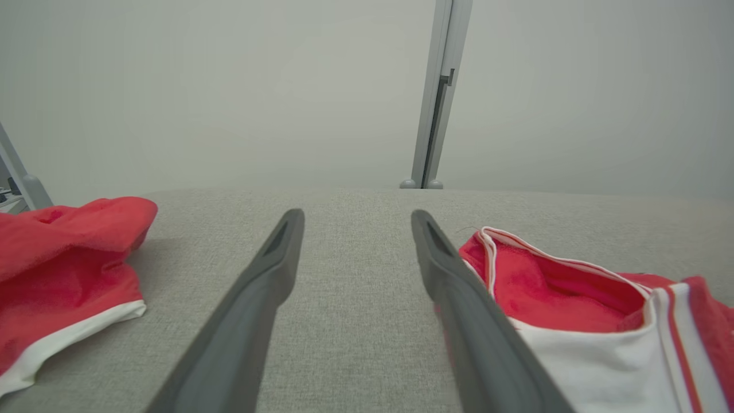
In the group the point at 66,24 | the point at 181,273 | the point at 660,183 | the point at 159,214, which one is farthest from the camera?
the point at 660,183

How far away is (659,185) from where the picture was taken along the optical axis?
72.0 cm

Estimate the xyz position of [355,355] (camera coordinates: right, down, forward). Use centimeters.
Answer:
(-0.7, 10.7, 18.9)

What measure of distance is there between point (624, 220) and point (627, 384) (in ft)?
0.99

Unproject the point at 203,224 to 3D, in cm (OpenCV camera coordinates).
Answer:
(-18.5, 3.0, 31.6)

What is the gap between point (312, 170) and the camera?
678mm

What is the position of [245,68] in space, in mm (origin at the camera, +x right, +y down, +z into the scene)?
(-242, -260, 557)

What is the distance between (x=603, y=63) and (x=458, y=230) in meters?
0.56

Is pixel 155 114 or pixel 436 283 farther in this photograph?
pixel 155 114

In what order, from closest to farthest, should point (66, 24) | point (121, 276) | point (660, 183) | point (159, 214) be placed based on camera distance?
point (121, 276), point (159, 214), point (66, 24), point (660, 183)

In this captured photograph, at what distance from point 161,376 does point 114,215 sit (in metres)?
0.13

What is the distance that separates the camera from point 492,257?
0.21 metres

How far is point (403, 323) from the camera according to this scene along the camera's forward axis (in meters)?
0.21

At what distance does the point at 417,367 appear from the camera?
183mm

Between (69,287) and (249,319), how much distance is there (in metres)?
0.23

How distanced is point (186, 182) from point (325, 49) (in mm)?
465

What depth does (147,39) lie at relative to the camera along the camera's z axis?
1.708ft

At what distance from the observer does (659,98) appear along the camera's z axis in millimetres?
600

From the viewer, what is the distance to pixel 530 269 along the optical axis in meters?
0.21

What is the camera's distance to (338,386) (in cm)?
17.3

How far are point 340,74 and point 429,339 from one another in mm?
519

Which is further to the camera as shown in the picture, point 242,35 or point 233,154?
point 233,154

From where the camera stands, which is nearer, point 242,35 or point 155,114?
point 242,35
